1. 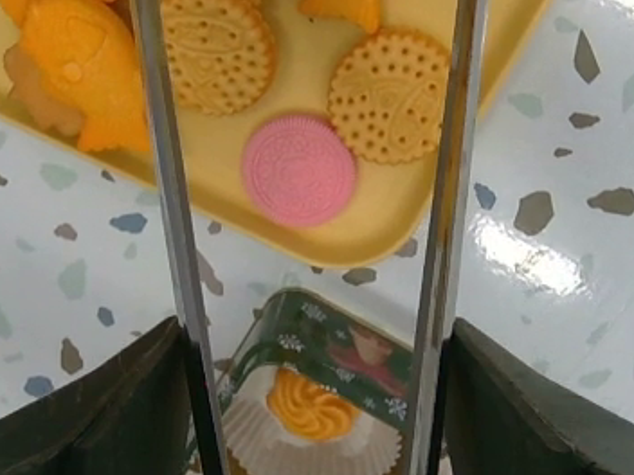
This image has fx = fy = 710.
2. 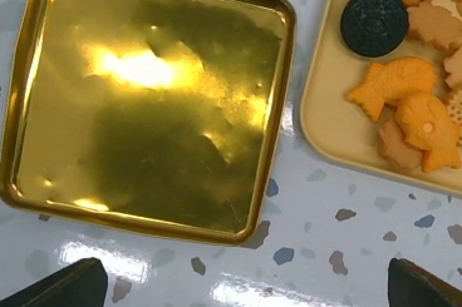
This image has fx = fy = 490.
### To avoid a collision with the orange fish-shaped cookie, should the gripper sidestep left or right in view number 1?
Right.

